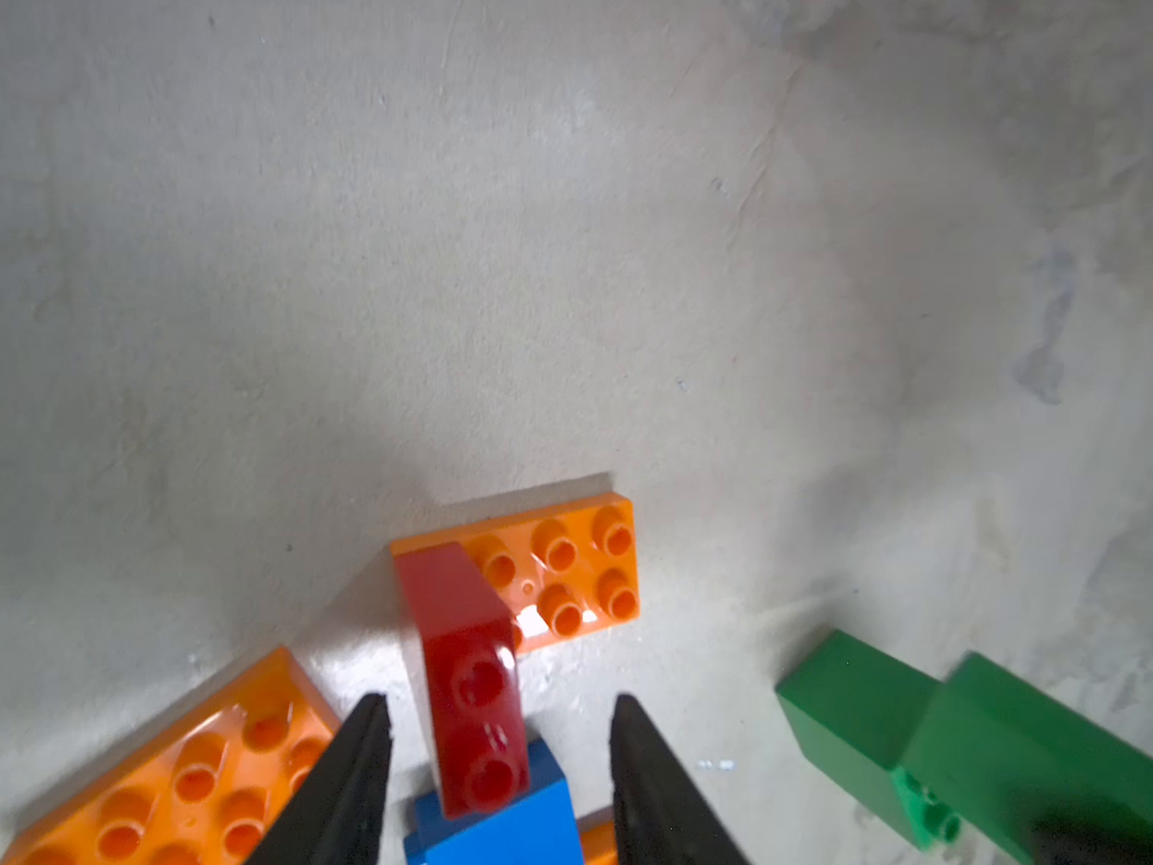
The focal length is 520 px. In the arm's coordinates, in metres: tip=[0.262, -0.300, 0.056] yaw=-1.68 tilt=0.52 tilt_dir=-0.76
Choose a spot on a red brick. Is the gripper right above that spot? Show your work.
Red brick: at (469, 668)
Where the gripper would land: (503, 722)
Offset right in the image ≈ -0.010 m
Offset up in the image ≈ 0.017 m
Image right, in the arm's axes = (cos(yaw), sin(yaw)) = (cos(-1.68), sin(-1.68)) = (-0.109, -0.994)
Image up, in the arm's axes = (-sin(yaw), cos(yaw)) = (0.994, -0.109)
Move = offset right × image right + offset up × image up = -0.010 × (-0.109, -0.994) + 0.017 × (0.994, -0.109) = (0.018, 0.008) m
New position = tip + move = (0.262, -0.300) + (0.018, 0.008) = (0.280, -0.292) m
Length of the move = √(0.018² + 0.008²) = 0.01970 m
Lined up (within 0.02 m)? 0.01970 < 0.02, so yes
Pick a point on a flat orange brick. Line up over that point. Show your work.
Flat orange brick: at (574, 567)
Where the gripper would land: (503, 722)
Offset right in the image ≈ 0.028 m
Offset up in the image ≈ 0.017 m
Image right, in the arm's axes = (cos(yaw), sin(yaw)) = (cos(-1.68), sin(-1.68)) = (-0.109, -0.994)
Image up, in the arm's axes = (-sin(yaw), cos(yaw)) = (0.994, -0.109)
Move = offset right × image right + offset up × image up = 0.028 × (-0.109, -0.994) + 0.017 × (0.994, -0.109) = (0.014, -0.030) m
New position = tip + move = (0.262, -0.300) + (0.014, -0.030) = (0.276, -0.330) m
Length of the move = √(0.014² + (-0.030)²) = 0.033 m
Lined up already (within 0.02 m)? 0.033 ≥ 0.02, so no
